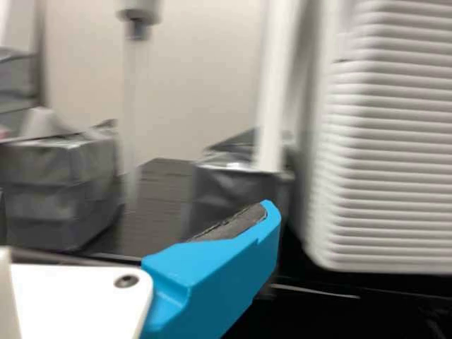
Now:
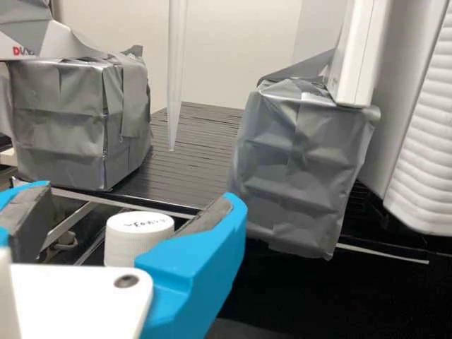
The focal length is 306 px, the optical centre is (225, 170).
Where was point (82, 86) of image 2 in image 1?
[56, 162]
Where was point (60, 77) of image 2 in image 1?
[37, 155]
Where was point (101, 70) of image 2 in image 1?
[73, 148]
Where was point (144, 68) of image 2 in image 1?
[111, 140]
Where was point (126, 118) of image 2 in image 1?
[94, 184]
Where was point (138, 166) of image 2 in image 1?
[107, 225]
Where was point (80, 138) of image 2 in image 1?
[52, 205]
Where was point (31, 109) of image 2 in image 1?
[10, 182]
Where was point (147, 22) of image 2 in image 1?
[120, 90]
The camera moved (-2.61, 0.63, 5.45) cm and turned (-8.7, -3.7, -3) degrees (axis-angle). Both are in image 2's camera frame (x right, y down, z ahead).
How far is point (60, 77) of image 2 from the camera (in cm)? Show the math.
In image 1: (37, 155)
Lens distortion: small
Without the rotation = (37, 155) rotated by (8.7, 3.7, 3) degrees = (62, 100)
Parallax in y = 100 - 77 = 23 px
Pixels from centre = 100 - 170 = -70 px
Depth = (focal length × move down - pixels from centre × move ahead) / parallax = (306 × 0.63 - (-70) × 5.45) / 23 = (192.78 - (-381.5)) / 23 = 574.28 / 23 = 25.0 cm
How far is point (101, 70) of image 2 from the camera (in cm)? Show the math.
In image 1: (73, 148)
Lens distortion: small
Without the rotation = (73, 148) rotated by (8.7, 3.7, 3) degrees = (96, 94)
Parallax in y = 94 - 70 = 24 px
Pixels from centre = 94 - 170 = -76 px
Depth = (focal length × move down - pixels from centre × move ahead) / parallax = (306 × 0.63 - (-76) × 5.45) / 24 = (192.78 - (-414.2)) / 24 = 606.98 / 24 = 25.3 cm
